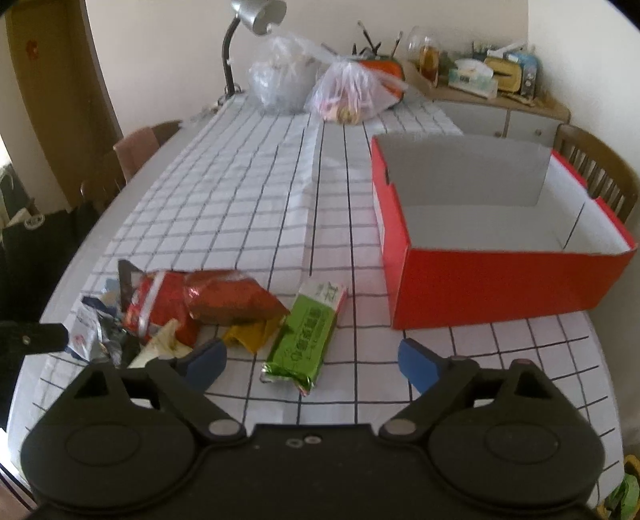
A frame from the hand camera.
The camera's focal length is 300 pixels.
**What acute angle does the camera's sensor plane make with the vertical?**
45 degrees

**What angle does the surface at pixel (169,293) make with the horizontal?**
16 degrees

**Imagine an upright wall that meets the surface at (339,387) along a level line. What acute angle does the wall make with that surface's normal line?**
0 degrees

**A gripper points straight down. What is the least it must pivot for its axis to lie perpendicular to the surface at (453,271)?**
87 degrees

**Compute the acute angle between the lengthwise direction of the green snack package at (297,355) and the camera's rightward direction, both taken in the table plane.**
72 degrees

